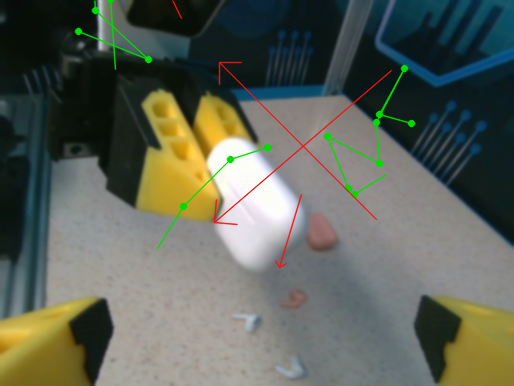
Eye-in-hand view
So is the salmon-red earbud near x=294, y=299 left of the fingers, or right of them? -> Right, I think.
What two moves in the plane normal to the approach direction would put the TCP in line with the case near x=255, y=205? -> 0.3 cm to the left and 1.2 cm up to line up with the case near x=255, y=205.
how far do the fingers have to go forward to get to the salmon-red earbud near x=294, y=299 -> Approximately 23.2 cm.
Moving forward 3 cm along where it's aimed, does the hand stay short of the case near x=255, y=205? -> Yep.
